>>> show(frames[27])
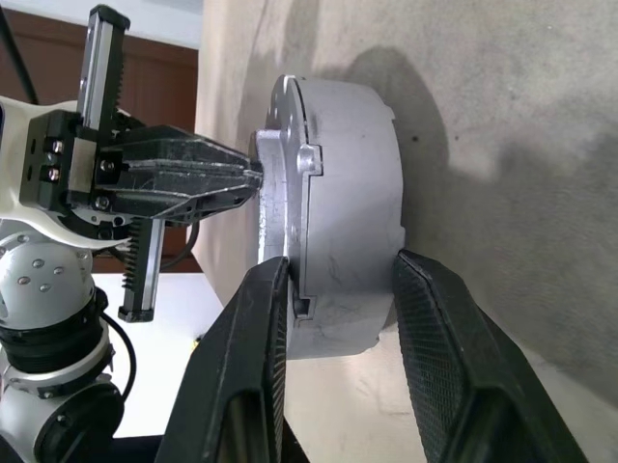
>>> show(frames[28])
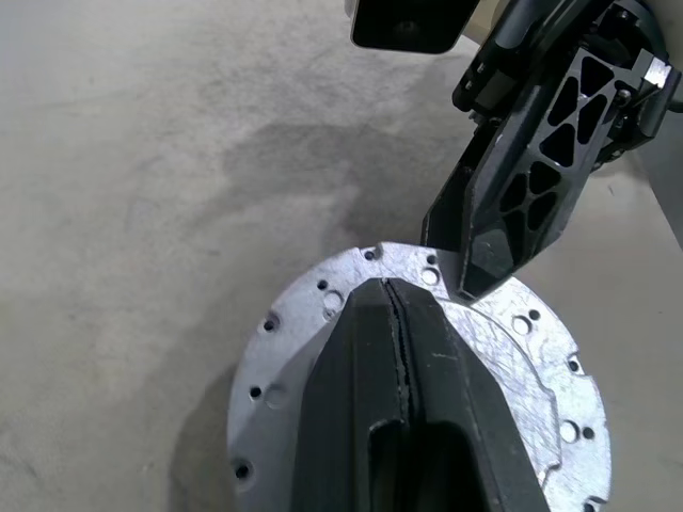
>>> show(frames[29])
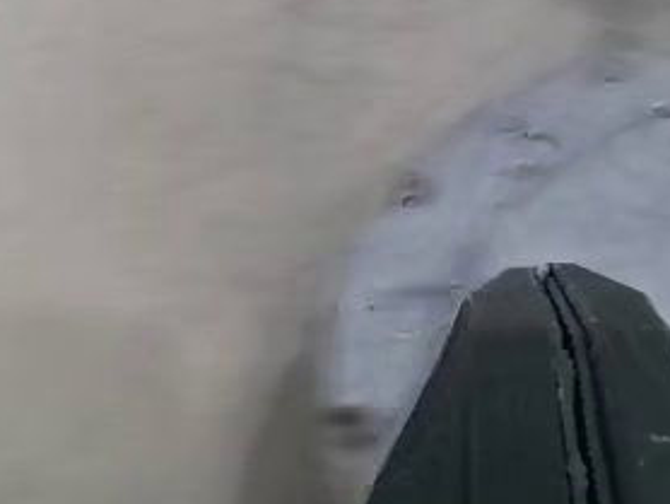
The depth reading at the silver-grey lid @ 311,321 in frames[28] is 10.4 centimeters.
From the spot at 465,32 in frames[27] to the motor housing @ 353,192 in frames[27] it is 5.0 centimeters.
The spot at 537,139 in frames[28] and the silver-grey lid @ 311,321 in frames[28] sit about 7.9 centimeters from each other.
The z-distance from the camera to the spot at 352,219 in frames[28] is 16.7 centimeters.
